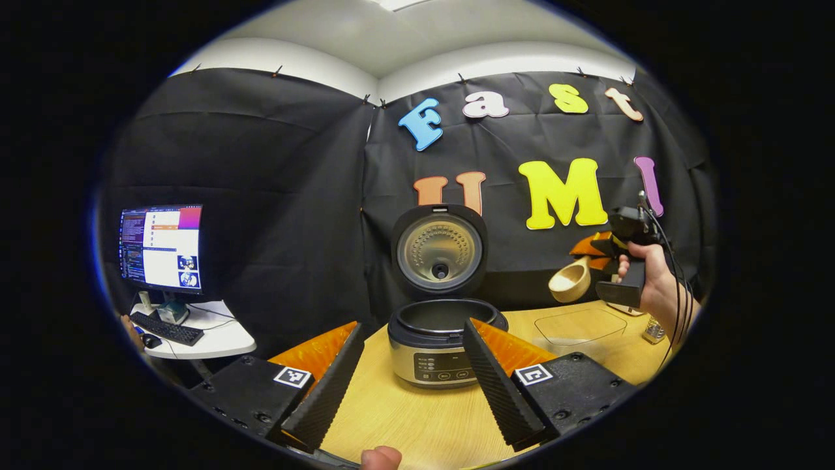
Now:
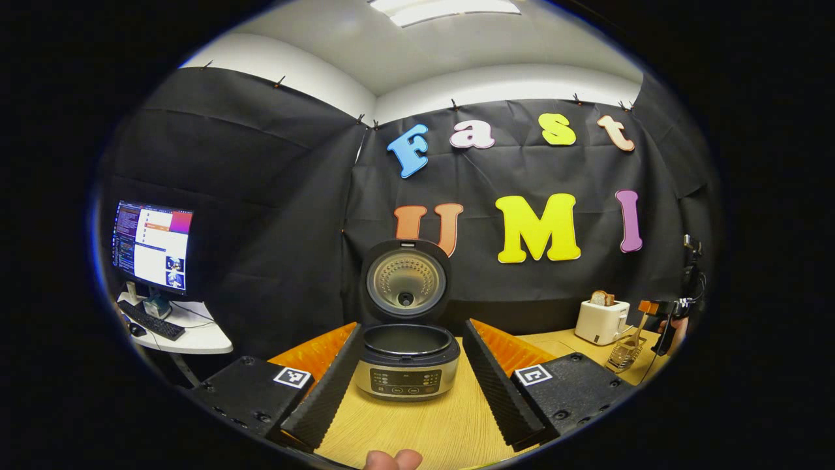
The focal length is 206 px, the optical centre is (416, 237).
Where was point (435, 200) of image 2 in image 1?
[455, 170]
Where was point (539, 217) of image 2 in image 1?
[563, 181]
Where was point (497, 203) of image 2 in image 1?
[520, 169]
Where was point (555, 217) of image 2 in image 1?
[580, 181]
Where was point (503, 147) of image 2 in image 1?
[518, 115]
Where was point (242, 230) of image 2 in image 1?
[256, 218]
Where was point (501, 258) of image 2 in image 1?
[529, 225]
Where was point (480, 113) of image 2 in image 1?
[489, 85]
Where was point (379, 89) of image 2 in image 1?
[381, 72]
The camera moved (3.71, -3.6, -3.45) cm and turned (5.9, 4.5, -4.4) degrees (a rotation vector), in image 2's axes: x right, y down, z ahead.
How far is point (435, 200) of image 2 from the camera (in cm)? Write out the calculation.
Same point in image 1: (455, 170)
Lens distortion: too large to triangulate
Depth ~ 91.2 cm
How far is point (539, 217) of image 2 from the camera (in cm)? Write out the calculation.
Same point in image 1: (563, 181)
Lens distortion: too large to triangulate
Depth ~ 68.5 cm
